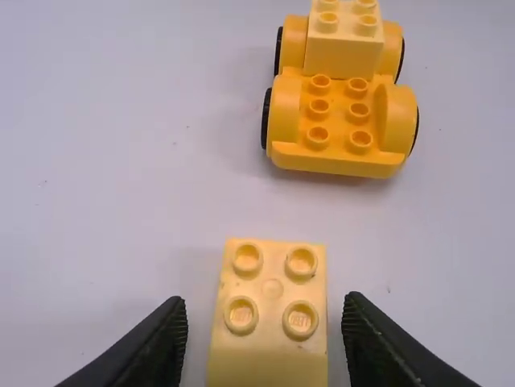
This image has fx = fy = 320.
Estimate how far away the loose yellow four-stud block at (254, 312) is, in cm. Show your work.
Actual size ≈ 3.1 cm
Endpoints: (215, 312), (327, 312)
Size in pixels = 327 − 215 = 112 px
Depth = focal length × actual size / size in pixels = 320 × 3.1 / 112 = 8.9 cm
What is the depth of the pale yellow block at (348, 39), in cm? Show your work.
Actual size ≈ 3.2 cm
Endpoints: (306, 39), (384, 39)
Size in pixels = 384 − 306 = 78 px
Depth = focal length × actual size / size in pixels = 320 × 3.2 / 78 = 13.1 cm
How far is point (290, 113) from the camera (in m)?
0.120
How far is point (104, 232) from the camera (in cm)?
12.5
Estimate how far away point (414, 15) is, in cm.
21.2
